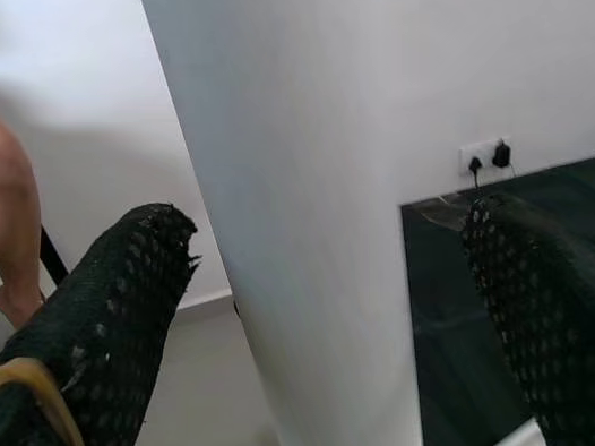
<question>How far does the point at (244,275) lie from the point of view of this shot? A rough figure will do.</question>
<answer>85 millimetres.</answer>
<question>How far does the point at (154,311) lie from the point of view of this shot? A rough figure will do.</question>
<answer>80 millimetres.</answer>
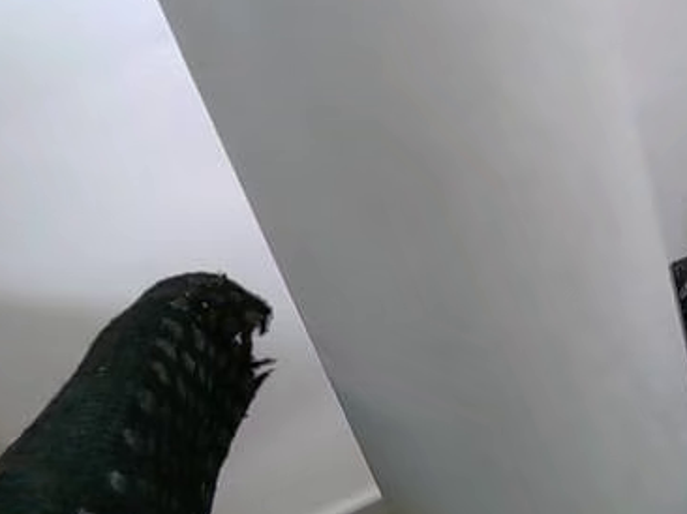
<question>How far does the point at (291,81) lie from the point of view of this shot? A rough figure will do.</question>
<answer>61 millimetres.</answer>
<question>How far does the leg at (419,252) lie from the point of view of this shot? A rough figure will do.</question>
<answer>63 millimetres.</answer>
